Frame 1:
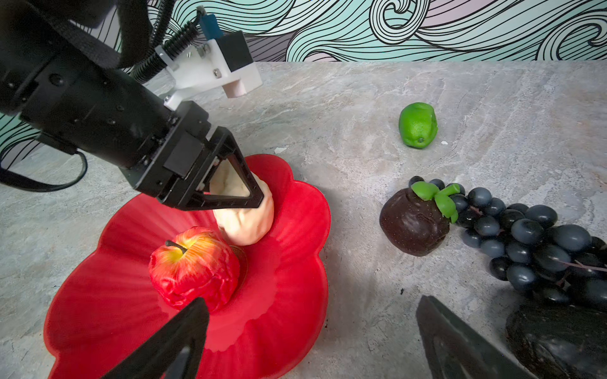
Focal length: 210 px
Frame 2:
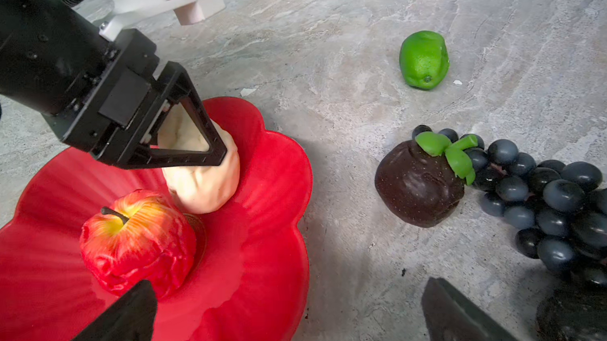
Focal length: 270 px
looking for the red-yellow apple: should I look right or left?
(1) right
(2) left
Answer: (2)
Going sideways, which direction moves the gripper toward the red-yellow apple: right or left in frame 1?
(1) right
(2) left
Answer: (2)
